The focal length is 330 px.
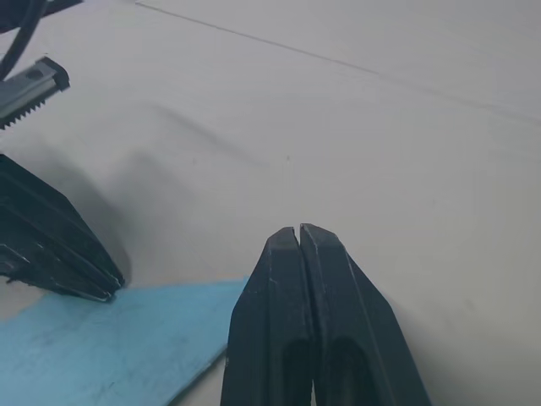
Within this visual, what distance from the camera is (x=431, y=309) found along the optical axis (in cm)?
10.0

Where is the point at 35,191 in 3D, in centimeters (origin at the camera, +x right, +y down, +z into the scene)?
(-8.7, -0.4, 12.1)

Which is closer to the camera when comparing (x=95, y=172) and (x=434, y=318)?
(x=434, y=318)

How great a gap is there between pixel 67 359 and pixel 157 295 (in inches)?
1.36

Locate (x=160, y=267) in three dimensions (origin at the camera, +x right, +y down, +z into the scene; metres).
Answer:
(-0.043, 0.026, 0.129)

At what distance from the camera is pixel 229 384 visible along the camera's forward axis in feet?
0.18

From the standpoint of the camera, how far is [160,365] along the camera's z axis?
101mm

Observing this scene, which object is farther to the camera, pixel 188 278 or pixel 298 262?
pixel 188 278

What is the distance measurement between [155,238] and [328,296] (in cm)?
9.8

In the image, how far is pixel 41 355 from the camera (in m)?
0.11

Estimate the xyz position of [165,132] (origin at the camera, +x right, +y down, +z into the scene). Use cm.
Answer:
(-6.3, -4.1, 19.8)

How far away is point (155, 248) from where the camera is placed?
136mm

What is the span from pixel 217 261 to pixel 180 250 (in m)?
0.02

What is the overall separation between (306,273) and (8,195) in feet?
0.36

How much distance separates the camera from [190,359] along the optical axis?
100 millimetres

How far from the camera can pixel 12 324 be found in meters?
0.12

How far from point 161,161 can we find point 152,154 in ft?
0.04

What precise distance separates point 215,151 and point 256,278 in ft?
0.38

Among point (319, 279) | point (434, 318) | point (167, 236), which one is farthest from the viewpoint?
point (167, 236)

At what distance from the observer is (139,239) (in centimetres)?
14.2

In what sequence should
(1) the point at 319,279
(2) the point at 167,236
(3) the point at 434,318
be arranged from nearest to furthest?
(1) the point at 319,279 < (3) the point at 434,318 < (2) the point at 167,236

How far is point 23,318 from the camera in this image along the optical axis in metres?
0.12
